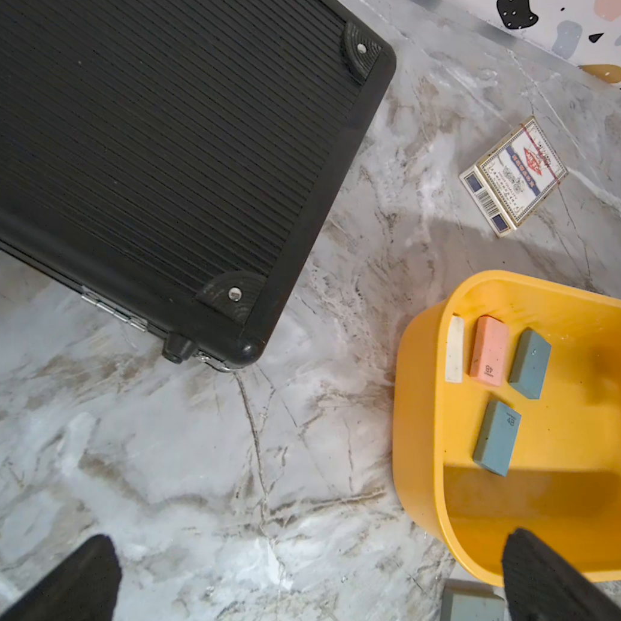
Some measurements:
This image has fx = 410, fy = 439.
> Must the end effector translate rightward to align with the black case @ 54,136?
Nope
> How far past the fingertips, in the pointing direction, is the black case @ 54,136? Roughly is fine.
Approximately 0.13 meters
